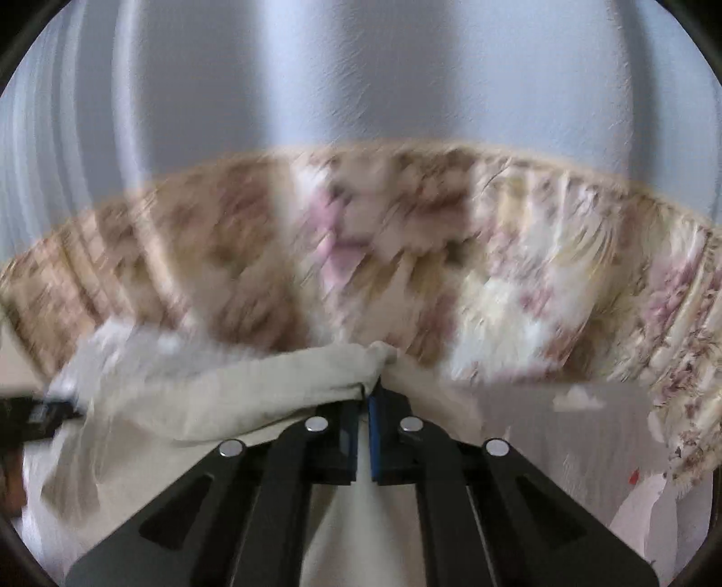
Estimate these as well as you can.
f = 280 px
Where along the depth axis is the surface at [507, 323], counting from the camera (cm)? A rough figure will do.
Its depth is about 30 cm.
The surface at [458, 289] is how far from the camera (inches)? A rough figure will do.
Somewhere near 13 in.
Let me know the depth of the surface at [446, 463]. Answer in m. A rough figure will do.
Estimated at 0.06 m.
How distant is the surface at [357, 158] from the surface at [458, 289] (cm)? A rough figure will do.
Somewhere around 21 cm.
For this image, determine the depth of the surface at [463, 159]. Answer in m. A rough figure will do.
That's 0.25 m.
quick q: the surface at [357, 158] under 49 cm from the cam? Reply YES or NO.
YES
